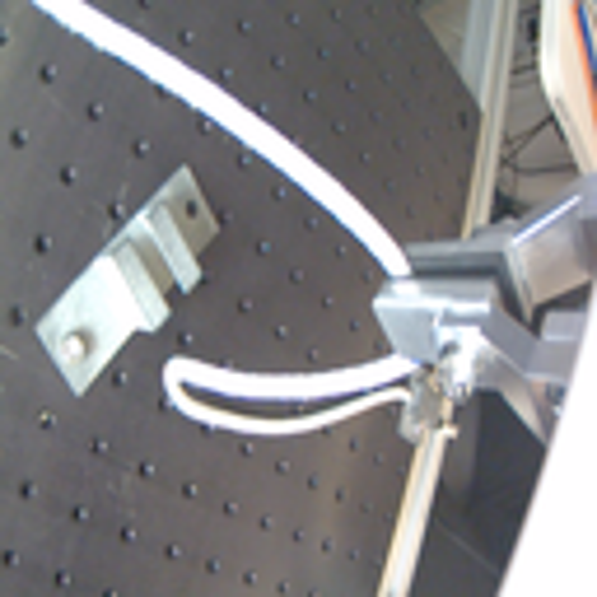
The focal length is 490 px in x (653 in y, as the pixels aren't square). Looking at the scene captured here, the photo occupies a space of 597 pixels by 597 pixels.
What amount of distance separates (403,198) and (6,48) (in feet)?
0.82

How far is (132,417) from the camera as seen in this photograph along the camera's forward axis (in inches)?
8.46

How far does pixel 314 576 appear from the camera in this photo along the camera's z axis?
283 mm

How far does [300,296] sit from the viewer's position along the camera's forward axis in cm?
27.3

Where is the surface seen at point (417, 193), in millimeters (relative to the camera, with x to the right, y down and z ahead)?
(87, -55, 337)

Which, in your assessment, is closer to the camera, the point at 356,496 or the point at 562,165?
the point at 356,496

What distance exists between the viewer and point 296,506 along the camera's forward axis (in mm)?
274

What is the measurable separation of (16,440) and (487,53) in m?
0.44

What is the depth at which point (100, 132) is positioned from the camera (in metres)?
0.20

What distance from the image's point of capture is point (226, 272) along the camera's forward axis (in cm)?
24.4

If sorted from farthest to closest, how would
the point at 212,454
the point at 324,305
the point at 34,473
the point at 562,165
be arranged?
the point at 562,165
the point at 324,305
the point at 212,454
the point at 34,473

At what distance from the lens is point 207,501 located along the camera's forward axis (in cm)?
23.9

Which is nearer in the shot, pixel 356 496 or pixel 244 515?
pixel 244 515

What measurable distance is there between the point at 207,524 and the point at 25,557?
9.2 cm

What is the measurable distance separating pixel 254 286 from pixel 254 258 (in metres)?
0.01

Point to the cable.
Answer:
(258, 146)

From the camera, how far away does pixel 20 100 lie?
0.590 feet

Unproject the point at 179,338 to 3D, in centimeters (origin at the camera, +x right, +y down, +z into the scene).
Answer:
(-5.5, 1.5, 22.9)
